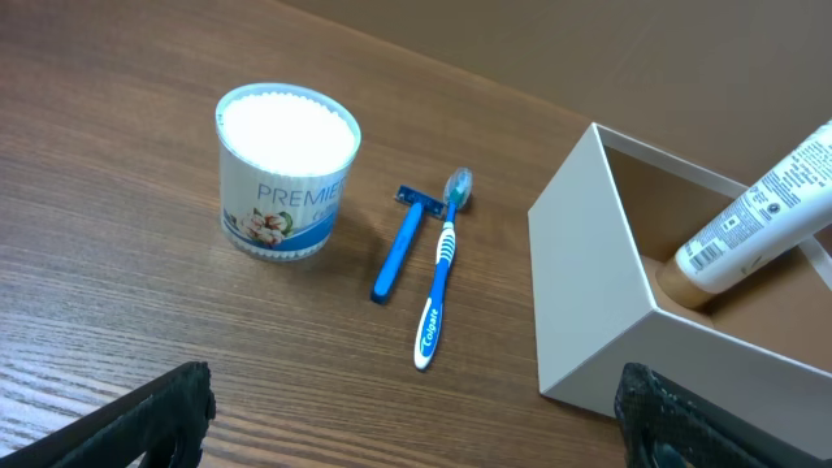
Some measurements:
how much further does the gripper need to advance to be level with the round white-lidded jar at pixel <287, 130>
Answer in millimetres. 171 mm
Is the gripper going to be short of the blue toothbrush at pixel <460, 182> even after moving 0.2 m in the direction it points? yes
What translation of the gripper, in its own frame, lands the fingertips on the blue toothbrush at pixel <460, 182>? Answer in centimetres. 3.8 cm right, 4.7 cm down and 27.4 cm forward
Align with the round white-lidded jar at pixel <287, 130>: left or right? left
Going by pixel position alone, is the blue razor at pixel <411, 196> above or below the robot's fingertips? above
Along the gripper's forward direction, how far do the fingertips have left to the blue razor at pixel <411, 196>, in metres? 0.257 m
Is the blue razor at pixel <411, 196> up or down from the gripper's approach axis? down
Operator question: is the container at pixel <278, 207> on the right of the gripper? no
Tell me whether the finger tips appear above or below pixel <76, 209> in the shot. below
